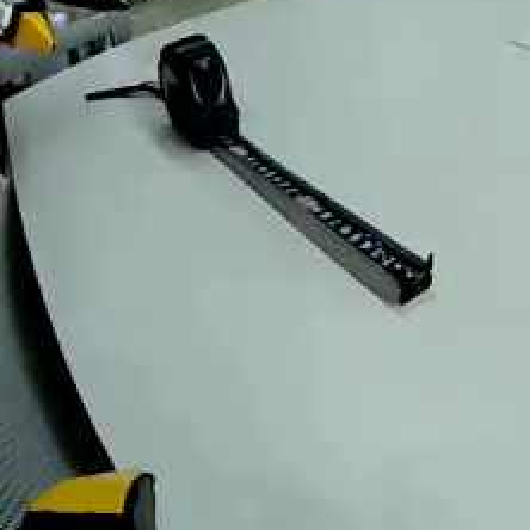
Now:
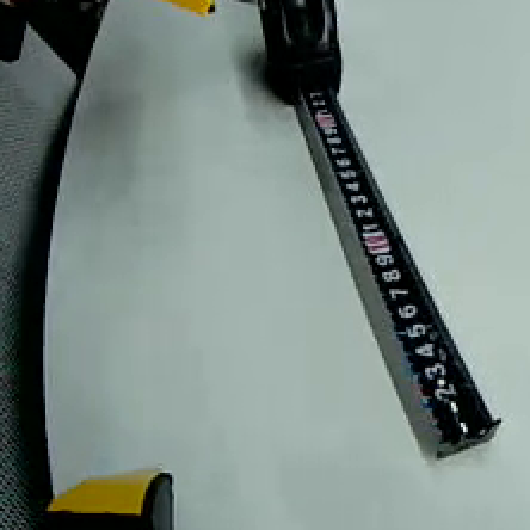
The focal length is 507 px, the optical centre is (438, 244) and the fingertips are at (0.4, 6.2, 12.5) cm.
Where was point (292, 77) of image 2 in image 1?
[201, 127]
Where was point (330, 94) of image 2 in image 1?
[234, 134]
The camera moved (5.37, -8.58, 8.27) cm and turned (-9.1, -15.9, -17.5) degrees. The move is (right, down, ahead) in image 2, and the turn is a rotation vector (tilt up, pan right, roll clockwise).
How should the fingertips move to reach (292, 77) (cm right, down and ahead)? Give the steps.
Same point in image 1: (201, 127)
Lens distortion: too large to triangulate
Estimated depth ≈ 30.1 cm
Right of the camera ≈ -9.3 cm
Down from the camera ≈ -10.6 cm
Offset = (right, down, depth) - fingertips = (-9.3, -10.6, 30.1) - (0.4, 6.2, 12.5) = (-9.7, -16.8, 17.6) cm
Between the fingers? no
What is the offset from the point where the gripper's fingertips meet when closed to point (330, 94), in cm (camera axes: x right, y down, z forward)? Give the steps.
Same point in image 1: (234, 134)
Lens distortion: too large to triangulate
Estimated depth ≈ 30.9 cm
Right of the camera ≈ -6.9 cm
Down from the camera ≈ -9.6 cm
Offset = (right, down, depth) - fingertips = (-6.9, -9.6, 30.9) - (0.4, 6.2, 12.5) = (-7.3, -15.8, 18.4) cm
Between the fingers? no
